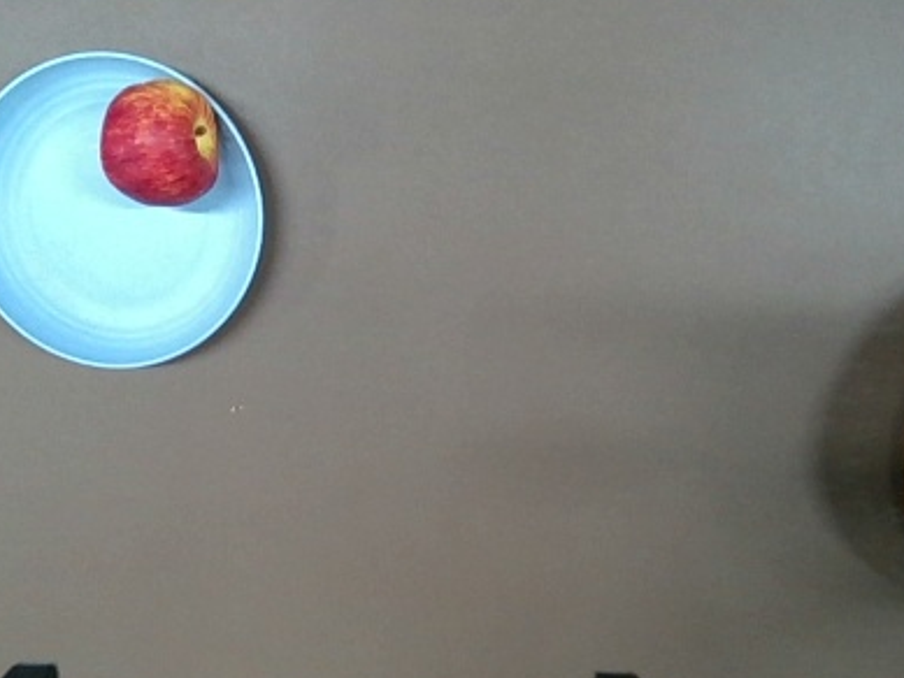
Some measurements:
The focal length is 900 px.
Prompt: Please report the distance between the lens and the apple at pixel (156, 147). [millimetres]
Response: 513 millimetres

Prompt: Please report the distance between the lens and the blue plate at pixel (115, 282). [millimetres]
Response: 603 millimetres

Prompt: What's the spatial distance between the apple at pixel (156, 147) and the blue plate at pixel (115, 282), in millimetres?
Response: 123 millimetres

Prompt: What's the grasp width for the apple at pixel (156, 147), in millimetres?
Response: 66 millimetres

